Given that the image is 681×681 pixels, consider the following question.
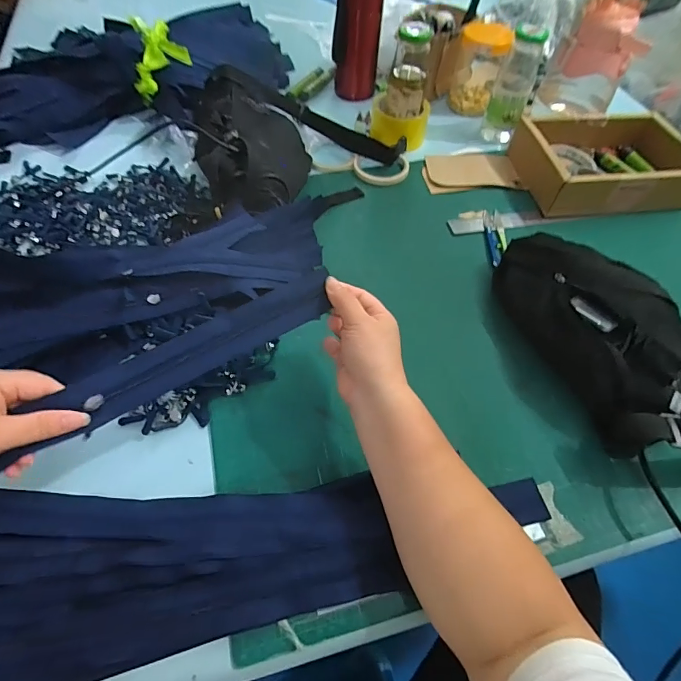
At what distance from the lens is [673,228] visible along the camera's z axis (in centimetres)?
65.9

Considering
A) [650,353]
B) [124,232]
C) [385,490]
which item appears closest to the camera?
[385,490]

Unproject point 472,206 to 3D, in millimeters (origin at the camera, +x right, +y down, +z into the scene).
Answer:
(200, -204, 640)

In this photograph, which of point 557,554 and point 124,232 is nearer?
point 557,554

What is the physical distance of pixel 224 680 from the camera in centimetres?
32.2

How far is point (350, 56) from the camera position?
0.754m

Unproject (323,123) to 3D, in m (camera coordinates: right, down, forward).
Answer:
(-0.029, -0.374, 0.724)

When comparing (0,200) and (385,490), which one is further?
(0,200)

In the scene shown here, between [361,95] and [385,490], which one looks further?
[361,95]

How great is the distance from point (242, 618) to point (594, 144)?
83.4cm

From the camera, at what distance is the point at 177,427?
0.433 metres

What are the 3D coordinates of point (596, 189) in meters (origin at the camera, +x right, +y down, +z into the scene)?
(0.366, -0.215, 0.602)

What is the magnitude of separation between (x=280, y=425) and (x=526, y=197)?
515mm

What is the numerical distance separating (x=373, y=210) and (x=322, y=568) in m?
0.479

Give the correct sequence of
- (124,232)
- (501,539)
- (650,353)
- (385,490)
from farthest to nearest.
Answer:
1. (124,232)
2. (650,353)
3. (385,490)
4. (501,539)

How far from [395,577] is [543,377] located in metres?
0.271

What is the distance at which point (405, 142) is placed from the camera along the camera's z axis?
0.692 m

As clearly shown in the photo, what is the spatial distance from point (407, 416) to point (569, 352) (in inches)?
8.84

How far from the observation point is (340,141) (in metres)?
0.723

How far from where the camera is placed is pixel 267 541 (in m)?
0.362

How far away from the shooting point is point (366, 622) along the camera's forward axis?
348 millimetres

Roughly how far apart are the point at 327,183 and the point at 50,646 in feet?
2.026

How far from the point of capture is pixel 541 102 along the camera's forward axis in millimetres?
724
